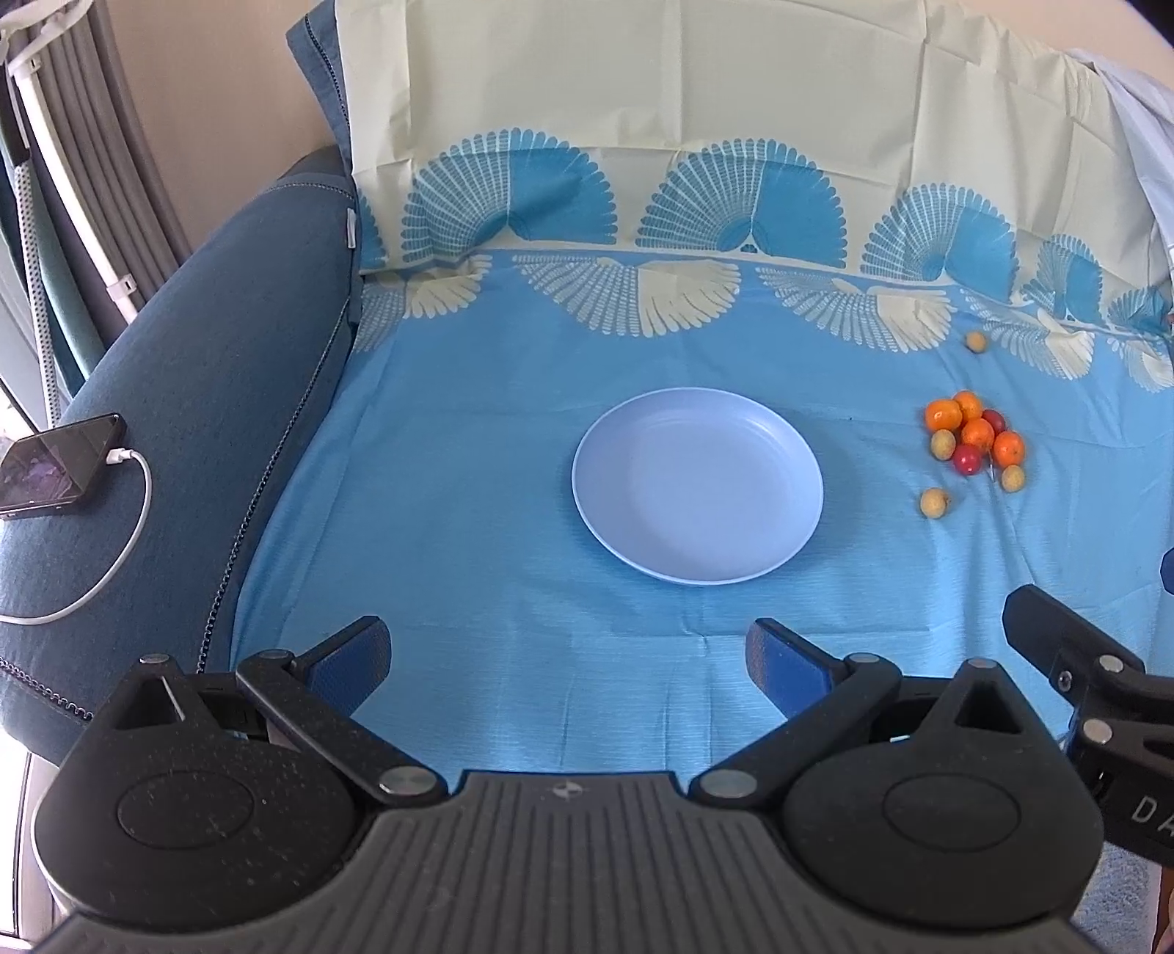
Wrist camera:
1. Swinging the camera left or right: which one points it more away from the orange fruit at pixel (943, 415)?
left
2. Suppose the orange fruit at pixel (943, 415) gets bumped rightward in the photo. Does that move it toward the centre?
no
